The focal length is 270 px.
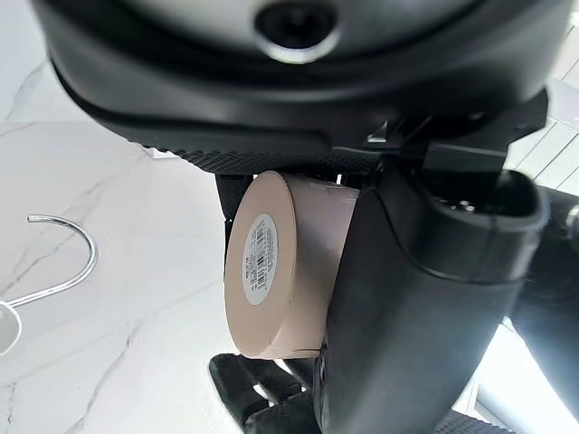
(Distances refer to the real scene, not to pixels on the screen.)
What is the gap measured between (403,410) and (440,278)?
0.040 metres

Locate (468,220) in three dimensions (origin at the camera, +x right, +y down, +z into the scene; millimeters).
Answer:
(30, -1, 50)

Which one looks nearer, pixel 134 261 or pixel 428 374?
pixel 428 374

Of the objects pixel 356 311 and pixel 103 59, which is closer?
pixel 103 59

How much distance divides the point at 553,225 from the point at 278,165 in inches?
7.22

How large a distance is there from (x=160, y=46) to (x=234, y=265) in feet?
0.270

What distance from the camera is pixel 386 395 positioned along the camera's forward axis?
6.7cm

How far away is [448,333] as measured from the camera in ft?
0.192

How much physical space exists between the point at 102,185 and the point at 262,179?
0.538 meters

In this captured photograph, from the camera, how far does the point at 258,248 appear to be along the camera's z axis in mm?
96

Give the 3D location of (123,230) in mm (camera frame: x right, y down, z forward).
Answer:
(-309, 5, 470)

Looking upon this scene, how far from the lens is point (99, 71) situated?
0.148ft

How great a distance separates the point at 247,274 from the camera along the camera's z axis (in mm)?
100

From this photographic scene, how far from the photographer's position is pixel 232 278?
4.40 inches

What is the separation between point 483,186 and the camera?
55 mm

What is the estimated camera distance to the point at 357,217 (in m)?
0.067

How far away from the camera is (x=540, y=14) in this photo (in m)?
0.038

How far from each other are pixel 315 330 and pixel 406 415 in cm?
3.1

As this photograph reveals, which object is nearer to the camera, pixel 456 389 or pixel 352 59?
pixel 352 59

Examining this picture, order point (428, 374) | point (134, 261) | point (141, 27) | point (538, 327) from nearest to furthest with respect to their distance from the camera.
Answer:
point (141, 27)
point (428, 374)
point (538, 327)
point (134, 261)

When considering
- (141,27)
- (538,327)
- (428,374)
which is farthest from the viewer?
(538,327)

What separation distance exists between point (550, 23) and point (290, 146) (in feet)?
0.156

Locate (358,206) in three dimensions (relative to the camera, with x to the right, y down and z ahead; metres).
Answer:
(0.014, -0.005, 0.068)
